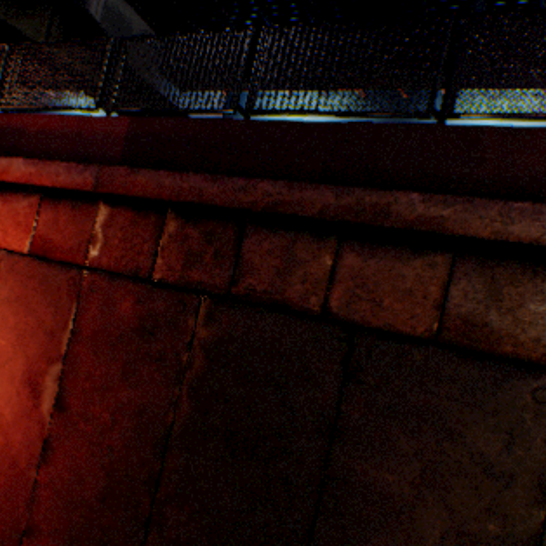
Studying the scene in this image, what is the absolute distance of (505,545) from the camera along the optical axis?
17.0 feet

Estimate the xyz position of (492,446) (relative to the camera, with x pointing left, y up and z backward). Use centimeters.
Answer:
(-202, -162, -535)

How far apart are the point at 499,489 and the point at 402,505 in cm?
91

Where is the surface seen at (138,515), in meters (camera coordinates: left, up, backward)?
(1.71, -3.06, -6.74)

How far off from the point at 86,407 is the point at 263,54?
5.30 meters

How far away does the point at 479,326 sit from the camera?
5560 millimetres

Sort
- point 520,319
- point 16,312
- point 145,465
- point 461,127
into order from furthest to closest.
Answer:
1. point 16,312
2. point 145,465
3. point 461,127
4. point 520,319

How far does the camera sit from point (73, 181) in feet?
25.9

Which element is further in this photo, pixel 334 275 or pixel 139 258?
pixel 139 258

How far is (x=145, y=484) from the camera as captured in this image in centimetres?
677

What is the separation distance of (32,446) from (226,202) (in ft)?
14.9

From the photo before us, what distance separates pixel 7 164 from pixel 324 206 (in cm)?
540

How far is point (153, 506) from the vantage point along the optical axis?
667 centimetres

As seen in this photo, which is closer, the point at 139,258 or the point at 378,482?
the point at 378,482

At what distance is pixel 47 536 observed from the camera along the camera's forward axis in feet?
23.8

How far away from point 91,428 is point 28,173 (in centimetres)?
402

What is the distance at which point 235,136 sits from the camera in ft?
24.0

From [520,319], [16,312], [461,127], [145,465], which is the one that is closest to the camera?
[520,319]

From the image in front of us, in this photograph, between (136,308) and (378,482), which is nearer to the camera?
(378,482)

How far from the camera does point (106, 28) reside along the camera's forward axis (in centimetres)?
2046

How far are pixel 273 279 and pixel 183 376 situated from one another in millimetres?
1689

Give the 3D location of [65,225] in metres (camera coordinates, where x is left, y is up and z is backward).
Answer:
(3.11, 0.71, -8.05)

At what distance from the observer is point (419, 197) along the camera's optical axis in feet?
19.2
